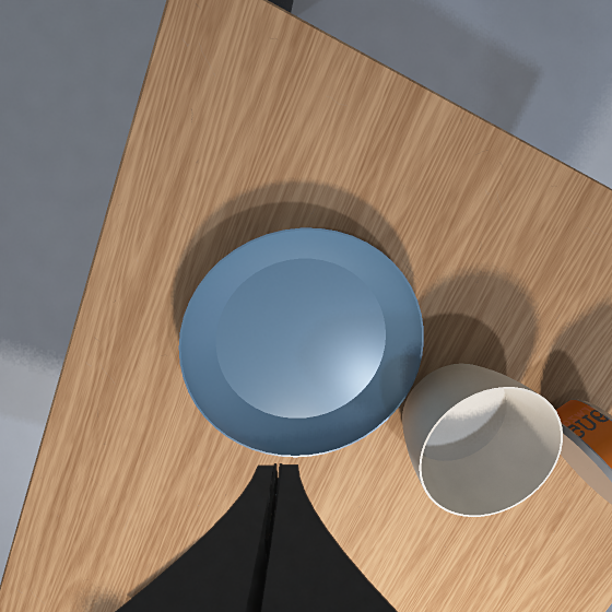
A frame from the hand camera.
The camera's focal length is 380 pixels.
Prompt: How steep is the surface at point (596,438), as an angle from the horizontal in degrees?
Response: approx. 66°

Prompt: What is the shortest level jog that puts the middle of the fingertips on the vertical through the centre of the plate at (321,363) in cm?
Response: approx. 3.8 cm

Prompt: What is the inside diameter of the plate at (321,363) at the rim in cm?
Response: approx. 17.4 cm

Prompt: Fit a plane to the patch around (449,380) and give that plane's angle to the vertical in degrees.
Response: approx. 9°

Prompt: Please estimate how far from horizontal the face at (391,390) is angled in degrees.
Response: approx. 40°

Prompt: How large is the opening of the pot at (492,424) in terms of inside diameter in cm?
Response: approx. 10.8 cm

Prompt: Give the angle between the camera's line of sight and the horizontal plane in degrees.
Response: approx. 72°

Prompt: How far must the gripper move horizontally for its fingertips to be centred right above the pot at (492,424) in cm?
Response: approx. 18.9 cm

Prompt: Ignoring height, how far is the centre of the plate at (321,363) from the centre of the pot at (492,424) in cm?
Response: approx. 15.1 cm

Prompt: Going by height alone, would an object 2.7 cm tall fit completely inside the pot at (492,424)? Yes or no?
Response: yes

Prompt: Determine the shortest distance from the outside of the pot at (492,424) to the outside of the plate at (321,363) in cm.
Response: approx. 1.0 cm

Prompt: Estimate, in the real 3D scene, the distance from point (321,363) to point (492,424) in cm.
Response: approx. 16.7 cm

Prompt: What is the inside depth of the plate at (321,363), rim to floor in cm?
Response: approx. 1.8 cm

